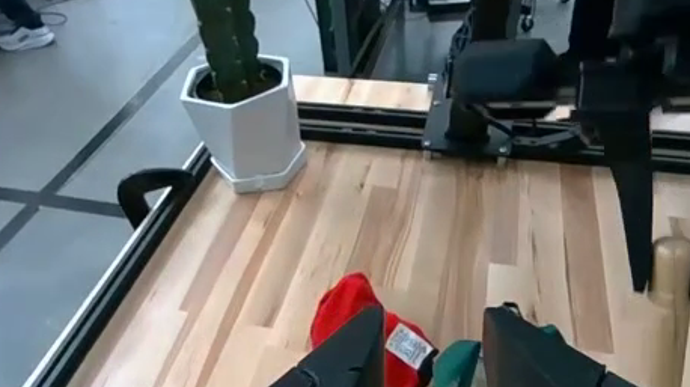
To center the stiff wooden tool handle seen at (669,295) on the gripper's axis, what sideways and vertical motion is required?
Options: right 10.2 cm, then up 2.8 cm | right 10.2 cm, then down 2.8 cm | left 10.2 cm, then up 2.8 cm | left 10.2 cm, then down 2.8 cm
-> right 10.2 cm, then down 2.8 cm
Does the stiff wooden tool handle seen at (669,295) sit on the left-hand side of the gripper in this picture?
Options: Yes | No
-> No
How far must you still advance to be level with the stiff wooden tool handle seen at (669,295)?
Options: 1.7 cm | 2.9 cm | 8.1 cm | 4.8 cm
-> 8.1 cm
